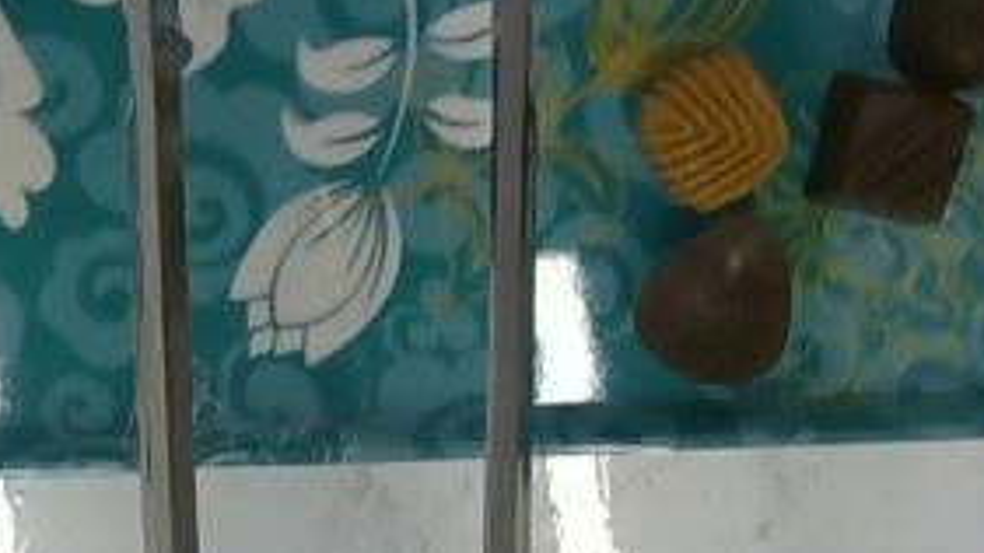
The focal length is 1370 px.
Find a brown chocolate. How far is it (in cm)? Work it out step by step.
Position in the image: (894, 145)
Opposite edges: (820, 134), (960, 167)
Size in the image = √((960 - 820)² + (167 - 134)²) = 144 px
Real size ≈ 2.7 cm
Distance from the camera = focal length · real size / size in the image = 1370 · 2.7 / 144 = 25.7 cm
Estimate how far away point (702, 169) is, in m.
0.269
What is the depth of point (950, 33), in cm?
26.2
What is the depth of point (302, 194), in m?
0.291
